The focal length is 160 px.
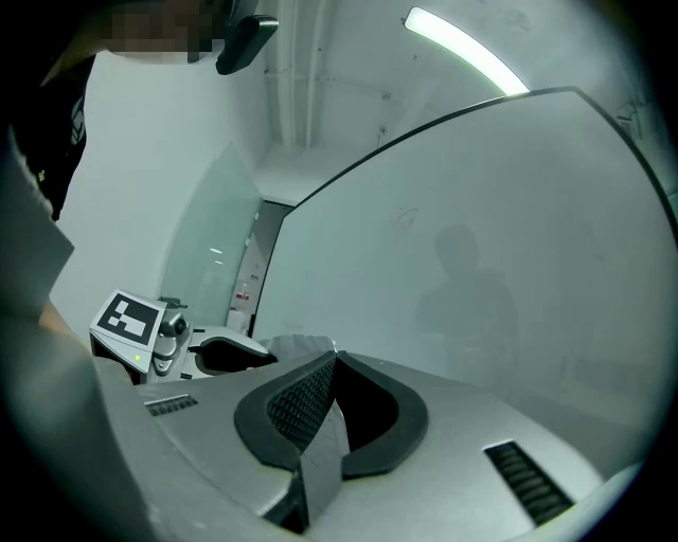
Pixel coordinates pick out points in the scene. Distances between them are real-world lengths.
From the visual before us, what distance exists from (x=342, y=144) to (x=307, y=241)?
95.43 inches

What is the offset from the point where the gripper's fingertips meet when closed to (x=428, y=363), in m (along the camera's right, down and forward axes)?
(0.120, 0.067, 0.065)

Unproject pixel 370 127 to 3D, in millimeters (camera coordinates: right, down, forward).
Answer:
(429, -1996, 1788)

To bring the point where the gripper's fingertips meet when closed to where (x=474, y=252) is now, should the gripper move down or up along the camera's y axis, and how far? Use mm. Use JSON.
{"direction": "up", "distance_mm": 75}

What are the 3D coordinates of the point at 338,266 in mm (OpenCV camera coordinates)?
(-3, -8, 363)

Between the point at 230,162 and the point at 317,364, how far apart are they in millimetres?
1732

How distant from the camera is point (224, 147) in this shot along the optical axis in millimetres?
1089

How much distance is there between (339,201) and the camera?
1.465ft

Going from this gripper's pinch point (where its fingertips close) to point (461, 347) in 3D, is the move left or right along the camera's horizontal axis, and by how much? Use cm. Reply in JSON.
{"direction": "right", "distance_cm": 15.0}

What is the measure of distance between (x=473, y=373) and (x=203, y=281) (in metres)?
1.654

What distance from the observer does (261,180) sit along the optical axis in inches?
70.52

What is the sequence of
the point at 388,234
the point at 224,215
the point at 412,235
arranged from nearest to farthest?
the point at 412,235
the point at 388,234
the point at 224,215

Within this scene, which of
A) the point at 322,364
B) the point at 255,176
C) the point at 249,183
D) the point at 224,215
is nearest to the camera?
the point at 322,364

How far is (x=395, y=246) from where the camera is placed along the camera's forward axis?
10.43 inches

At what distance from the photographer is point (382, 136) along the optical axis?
1846mm

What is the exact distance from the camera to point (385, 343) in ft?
0.740

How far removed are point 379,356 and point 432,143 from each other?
41.4 cm

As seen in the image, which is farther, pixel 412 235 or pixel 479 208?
pixel 412 235

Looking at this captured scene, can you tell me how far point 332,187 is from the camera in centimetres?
50.7

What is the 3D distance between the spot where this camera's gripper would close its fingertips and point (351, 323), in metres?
0.188

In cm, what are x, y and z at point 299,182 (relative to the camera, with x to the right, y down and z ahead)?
(-52.7, -113.6, 190.4)

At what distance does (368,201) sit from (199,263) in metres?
1.414

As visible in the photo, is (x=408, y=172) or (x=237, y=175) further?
(x=237, y=175)

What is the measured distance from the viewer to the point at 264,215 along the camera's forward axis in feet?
6.273

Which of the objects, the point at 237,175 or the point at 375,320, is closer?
the point at 375,320

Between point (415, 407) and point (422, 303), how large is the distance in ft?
0.585

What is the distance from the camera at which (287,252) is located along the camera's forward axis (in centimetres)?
63.1
